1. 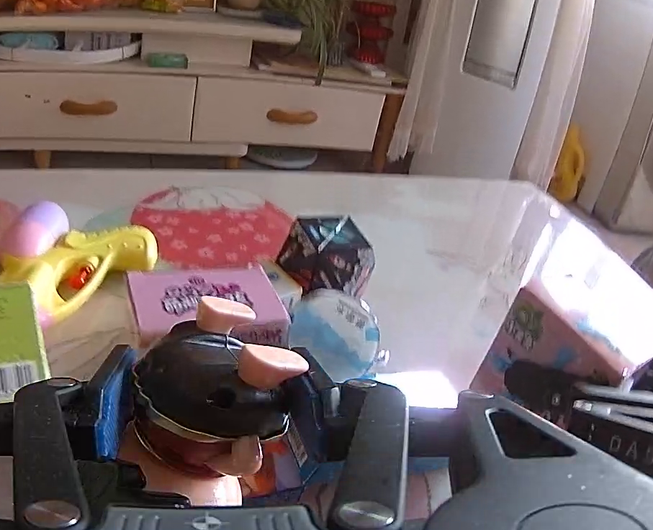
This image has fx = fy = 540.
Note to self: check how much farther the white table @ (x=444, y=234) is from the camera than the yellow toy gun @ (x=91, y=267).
0.17 meters.

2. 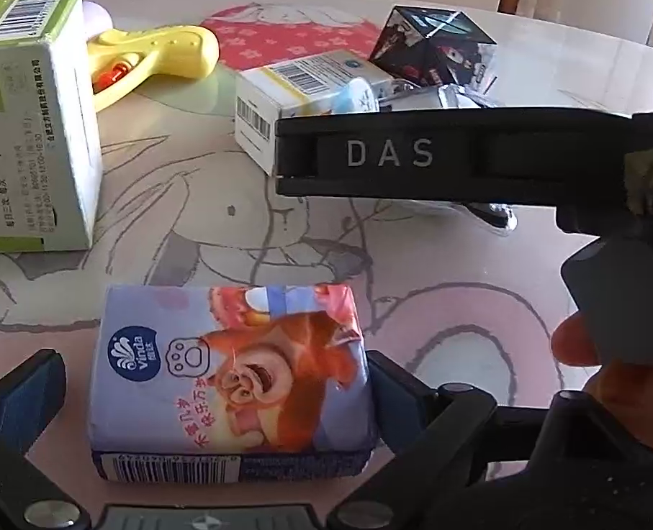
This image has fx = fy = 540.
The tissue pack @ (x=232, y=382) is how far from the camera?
0.12 meters.

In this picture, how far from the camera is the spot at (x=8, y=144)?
0.14 meters.

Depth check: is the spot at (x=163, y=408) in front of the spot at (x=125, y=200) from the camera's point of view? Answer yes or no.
Yes.

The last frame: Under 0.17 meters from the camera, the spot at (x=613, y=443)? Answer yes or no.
Yes.

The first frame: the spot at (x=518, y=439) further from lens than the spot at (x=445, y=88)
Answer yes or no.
No.

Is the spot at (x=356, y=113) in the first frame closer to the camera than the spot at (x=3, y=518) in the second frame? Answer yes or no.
No.

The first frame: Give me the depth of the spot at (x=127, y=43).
1.15 meters.

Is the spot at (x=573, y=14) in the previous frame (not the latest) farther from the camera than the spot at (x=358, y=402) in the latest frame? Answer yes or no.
Yes.

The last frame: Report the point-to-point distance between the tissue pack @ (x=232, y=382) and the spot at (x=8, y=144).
0.10 meters.

